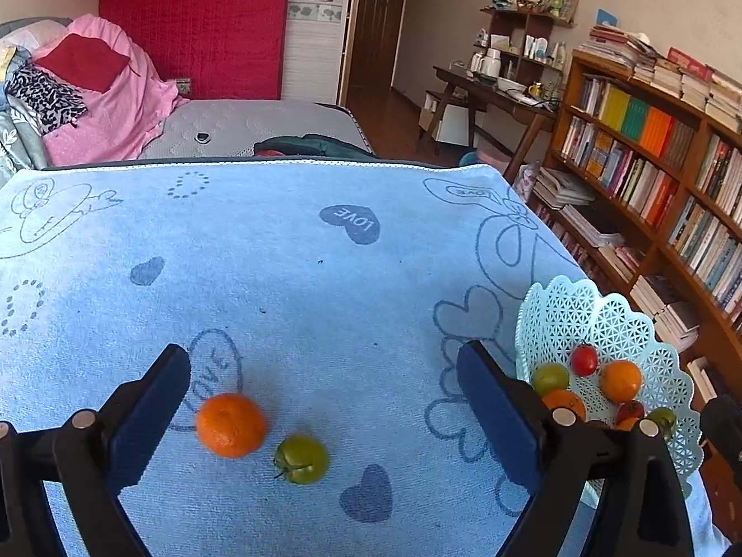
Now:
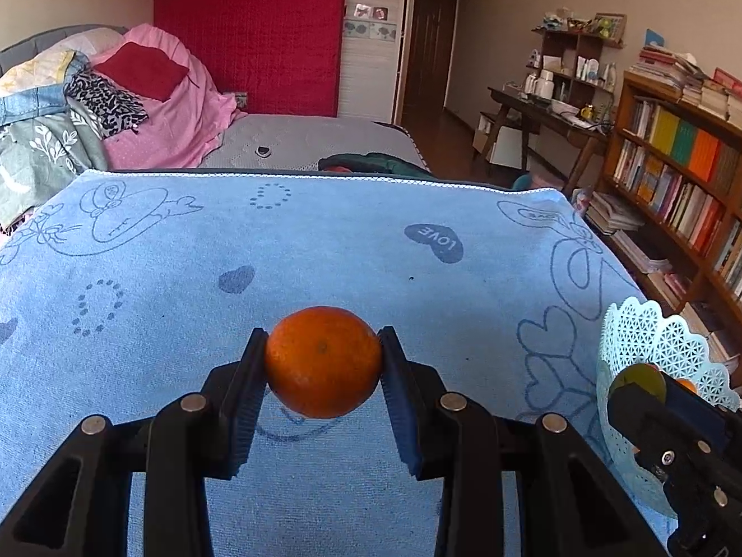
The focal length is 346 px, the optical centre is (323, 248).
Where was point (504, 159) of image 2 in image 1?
[450, 136]
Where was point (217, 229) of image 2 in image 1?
[133, 222]
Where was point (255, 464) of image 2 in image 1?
[159, 454]
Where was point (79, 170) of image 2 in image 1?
[18, 170]
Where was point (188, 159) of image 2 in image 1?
[128, 150]
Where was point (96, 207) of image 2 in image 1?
[25, 207]
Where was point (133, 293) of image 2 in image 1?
[53, 291]
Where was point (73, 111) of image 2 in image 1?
[13, 109]
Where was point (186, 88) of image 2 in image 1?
[127, 78]
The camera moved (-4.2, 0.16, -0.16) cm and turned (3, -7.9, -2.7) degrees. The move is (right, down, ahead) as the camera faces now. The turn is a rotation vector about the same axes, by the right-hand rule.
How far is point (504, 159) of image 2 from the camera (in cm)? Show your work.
Match in image 1: (450, 136)
Lens distortion: too large to triangulate
Depth ≈ 252.5 cm
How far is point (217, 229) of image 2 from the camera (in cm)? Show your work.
Match in image 1: (133, 222)
Lens distortion: too large to triangulate
Depth ≈ 36.1 cm
